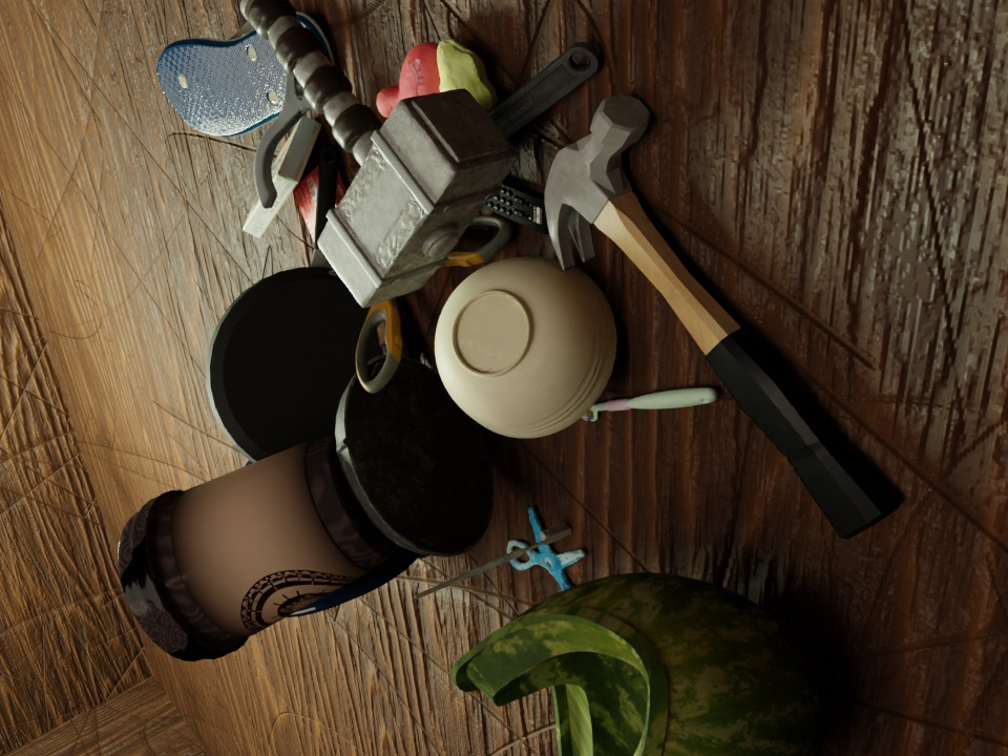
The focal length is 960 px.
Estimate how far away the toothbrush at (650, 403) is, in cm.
76.2
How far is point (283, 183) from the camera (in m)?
1.064
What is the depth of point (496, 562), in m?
0.876
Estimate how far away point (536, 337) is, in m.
0.724
